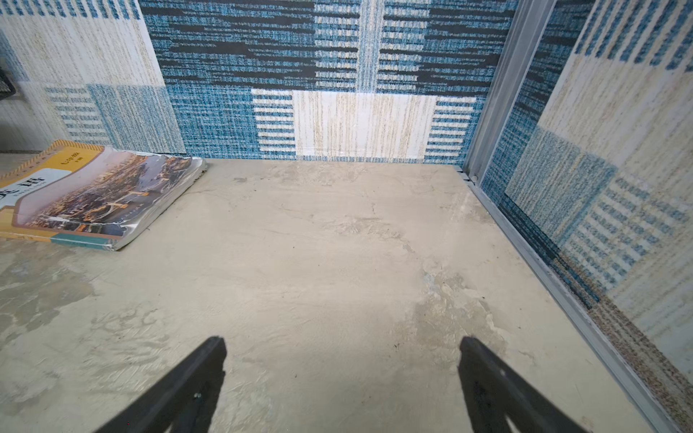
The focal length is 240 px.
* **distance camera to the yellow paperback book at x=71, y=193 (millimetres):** 322
